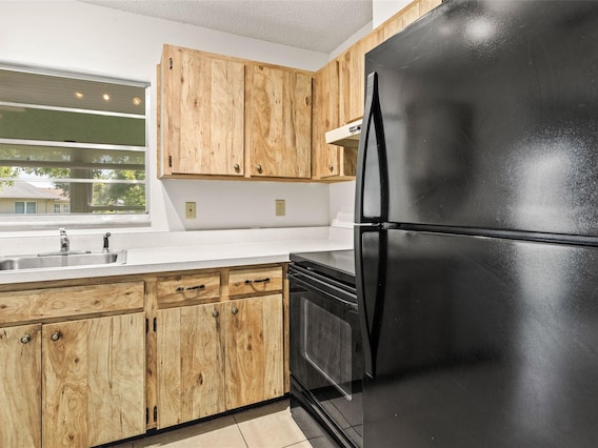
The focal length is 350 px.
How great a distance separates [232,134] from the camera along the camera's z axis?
2237mm

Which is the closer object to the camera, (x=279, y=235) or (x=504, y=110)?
(x=504, y=110)

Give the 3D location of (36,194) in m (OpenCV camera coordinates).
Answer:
(-1.67, -0.19, 2.14)

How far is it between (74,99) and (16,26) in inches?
18.5

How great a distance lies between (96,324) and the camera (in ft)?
5.23

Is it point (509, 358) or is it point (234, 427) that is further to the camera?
point (234, 427)

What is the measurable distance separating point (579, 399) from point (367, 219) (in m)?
0.60

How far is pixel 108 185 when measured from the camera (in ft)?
7.64

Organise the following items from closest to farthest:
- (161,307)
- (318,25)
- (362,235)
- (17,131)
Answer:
(362,235)
(161,307)
(17,131)
(318,25)

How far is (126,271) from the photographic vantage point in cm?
164

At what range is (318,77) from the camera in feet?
8.15

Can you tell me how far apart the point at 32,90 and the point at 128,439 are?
7.05 ft

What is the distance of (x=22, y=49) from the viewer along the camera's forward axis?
6.67 ft

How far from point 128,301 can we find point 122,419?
57 centimetres

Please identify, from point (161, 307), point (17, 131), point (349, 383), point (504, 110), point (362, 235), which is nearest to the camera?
point (504, 110)

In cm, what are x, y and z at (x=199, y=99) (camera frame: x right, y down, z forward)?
(-62, -78, 213)

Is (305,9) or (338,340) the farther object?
(305,9)

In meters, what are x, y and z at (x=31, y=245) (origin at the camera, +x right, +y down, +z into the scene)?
(-1.59, 0.13, 1.99)

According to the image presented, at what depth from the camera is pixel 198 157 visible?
84.6 inches

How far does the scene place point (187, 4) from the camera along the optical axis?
7.35 ft

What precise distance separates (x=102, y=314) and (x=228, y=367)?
0.71 meters

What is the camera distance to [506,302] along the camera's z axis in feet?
2.28

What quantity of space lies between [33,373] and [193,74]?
5.86 ft
